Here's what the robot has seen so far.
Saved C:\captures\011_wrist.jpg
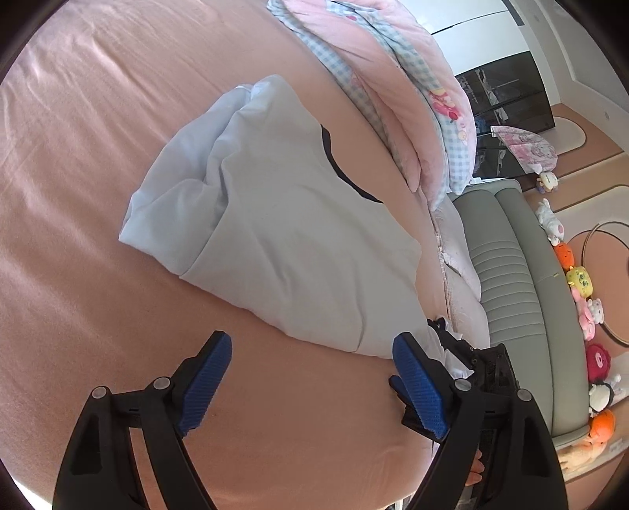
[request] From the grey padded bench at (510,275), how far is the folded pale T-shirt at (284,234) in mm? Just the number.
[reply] 1206
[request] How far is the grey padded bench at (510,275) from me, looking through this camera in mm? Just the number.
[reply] 868
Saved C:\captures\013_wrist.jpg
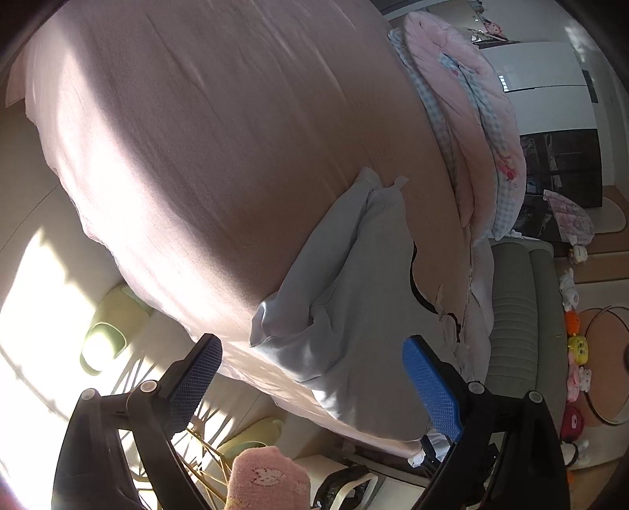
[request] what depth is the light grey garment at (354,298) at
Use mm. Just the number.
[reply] 199
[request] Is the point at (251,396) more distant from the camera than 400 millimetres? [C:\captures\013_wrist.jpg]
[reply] yes
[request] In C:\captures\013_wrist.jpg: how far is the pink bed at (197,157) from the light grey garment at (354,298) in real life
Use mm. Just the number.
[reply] 161
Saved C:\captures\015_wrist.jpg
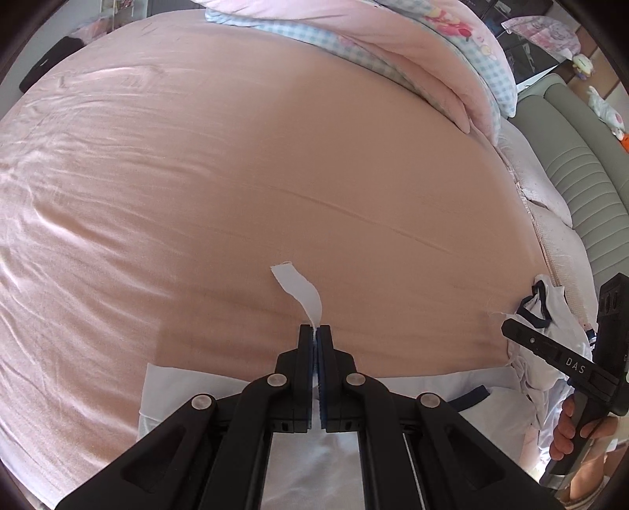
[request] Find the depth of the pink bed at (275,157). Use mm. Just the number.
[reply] 223
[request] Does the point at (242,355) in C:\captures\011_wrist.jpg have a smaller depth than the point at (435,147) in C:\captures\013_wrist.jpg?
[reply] yes
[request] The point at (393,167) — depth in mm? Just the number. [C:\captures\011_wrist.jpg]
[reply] 641
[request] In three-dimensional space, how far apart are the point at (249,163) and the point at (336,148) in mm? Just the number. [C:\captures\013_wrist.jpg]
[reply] 124
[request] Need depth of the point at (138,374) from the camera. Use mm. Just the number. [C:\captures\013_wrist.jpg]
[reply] 410
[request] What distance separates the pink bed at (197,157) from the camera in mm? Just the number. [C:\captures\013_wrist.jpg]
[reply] 130
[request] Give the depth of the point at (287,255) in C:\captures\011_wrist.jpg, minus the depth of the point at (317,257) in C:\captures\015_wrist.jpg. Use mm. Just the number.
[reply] -31
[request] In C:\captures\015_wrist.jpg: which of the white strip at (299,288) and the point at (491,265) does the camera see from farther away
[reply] point at (491,265)
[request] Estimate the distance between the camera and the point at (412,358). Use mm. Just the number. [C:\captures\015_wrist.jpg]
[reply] 183
